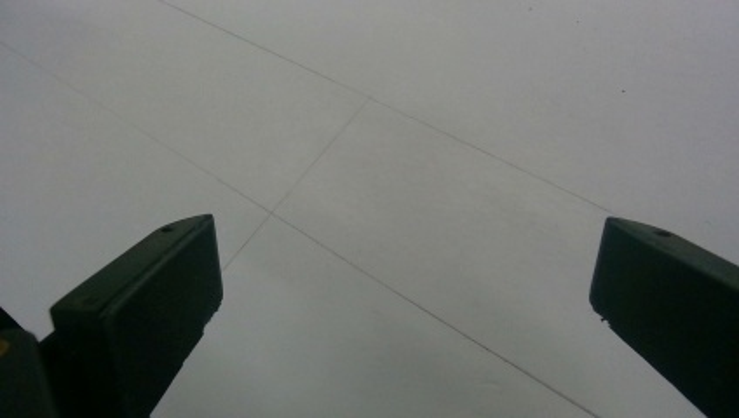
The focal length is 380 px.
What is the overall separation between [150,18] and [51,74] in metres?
0.076

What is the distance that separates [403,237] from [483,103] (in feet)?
0.326

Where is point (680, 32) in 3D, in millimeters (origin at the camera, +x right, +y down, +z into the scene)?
(204, -115, 246)

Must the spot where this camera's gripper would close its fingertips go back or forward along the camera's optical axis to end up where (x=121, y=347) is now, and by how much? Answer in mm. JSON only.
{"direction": "back", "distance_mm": 56}

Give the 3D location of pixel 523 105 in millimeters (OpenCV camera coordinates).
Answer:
(92, -61, 224)

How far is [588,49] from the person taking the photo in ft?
0.793

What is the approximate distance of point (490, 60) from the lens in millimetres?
241

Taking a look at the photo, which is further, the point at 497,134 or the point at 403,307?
the point at 497,134

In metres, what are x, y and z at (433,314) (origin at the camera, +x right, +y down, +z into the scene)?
(0.029, 0.048, 0.172)

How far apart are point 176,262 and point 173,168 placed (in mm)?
164

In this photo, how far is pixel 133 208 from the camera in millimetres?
203

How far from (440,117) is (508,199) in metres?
0.063

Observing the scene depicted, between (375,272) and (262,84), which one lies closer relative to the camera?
(375,272)

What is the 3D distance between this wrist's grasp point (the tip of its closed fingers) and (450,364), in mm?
83

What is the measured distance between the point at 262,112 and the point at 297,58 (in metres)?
0.048

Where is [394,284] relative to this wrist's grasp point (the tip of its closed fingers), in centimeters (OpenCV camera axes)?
(0.3, 2.9, 6.7)

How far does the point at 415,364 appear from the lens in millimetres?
163

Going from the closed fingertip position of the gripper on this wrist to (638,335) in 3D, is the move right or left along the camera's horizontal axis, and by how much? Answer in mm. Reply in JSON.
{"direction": "right", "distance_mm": 49}

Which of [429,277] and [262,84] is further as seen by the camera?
[262,84]

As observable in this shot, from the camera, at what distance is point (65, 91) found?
0.801ft

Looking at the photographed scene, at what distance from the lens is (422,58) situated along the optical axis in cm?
24.4

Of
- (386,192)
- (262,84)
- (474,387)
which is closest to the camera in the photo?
(474,387)

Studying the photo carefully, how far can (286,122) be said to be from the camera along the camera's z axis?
0.738 feet

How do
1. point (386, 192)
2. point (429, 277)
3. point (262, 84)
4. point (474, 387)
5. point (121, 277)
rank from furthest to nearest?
point (262, 84)
point (386, 192)
point (429, 277)
point (474, 387)
point (121, 277)

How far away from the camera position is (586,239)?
185 millimetres

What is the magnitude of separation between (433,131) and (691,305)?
0.164 metres

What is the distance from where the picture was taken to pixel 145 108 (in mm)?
234
